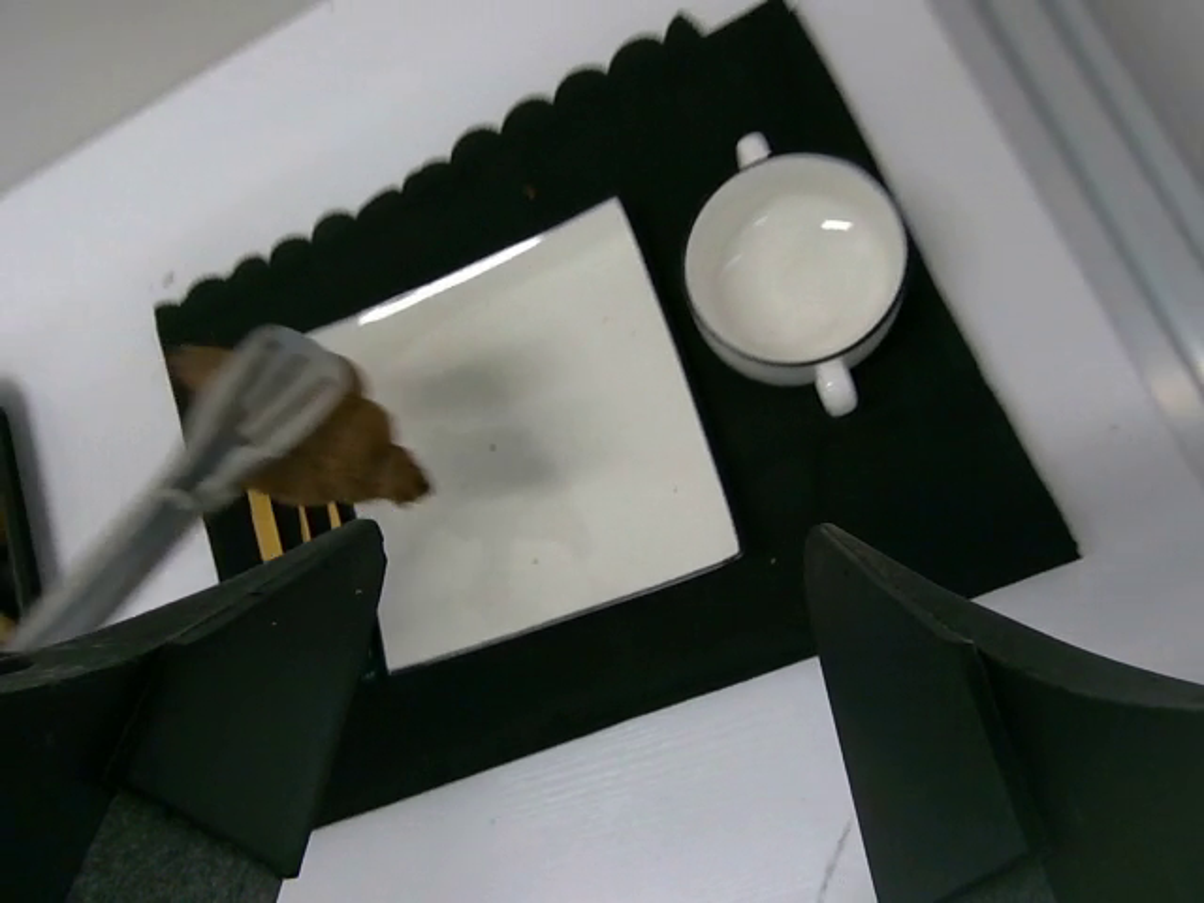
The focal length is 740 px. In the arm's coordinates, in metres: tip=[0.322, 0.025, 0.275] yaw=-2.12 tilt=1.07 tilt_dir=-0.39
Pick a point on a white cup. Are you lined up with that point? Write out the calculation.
White cup: at (796, 249)
Spot straight below the gripper: (749, 563)
Gap right in the picture ≈ 0.032 m
Gap up in the picture ≈ 0.160 m
Picture right, in the arm's axes = (cos(yaw), sin(yaw)) = (cos(-2.12), sin(-2.12)) = (-0.522, -0.853)
Picture up, in the arm's axes = (-sin(yaw), cos(yaw)) = (0.853, -0.522)
Move = gap right × picture right + gap up × picture up = 0.032 × (-0.522, -0.853) + 0.160 × (0.853, -0.522) = (0.120, -0.111) m
Goal = tip + move = (0.322, 0.025) + (0.120, -0.111) = (0.442, -0.086) m
Length of the move = √(0.120² + (-0.111)²) = 0.163 m
Lined up (within 0.02 m)? 0.163 ≥ 0.02, so no
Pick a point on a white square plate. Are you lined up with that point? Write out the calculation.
White square plate: at (523, 371)
Spot straight below the gripper: (749, 563)
Gap right in the picture ≈ -0.125 m
Gap up in the picture ≈ 0.110 m
Picture right, in the arm's axes = (cos(yaw), sin(yaw)) = (cos(-2.12), sin(-2.12)) = (-0.522, -0.853)
Picture up, in the arm's axes = (-sin(yaw), cos(yaw)) = (0.853, -0.522)
Move = gap right × picture right + gap up × picture up = -0.125 × (-0.522, -0.853) + 0.110 × (0.853, -0.522) = (0.159, 0.049) m
Goal = tip + move = (0.322, 0.025) + (0.159, 0.049) = (0.481, 0.074) m
Length of the move = √(0.159² + 0.049²) = 0.166 m
Lined up (within 0.02 m)? 0.166 ≥ 0.02, so no
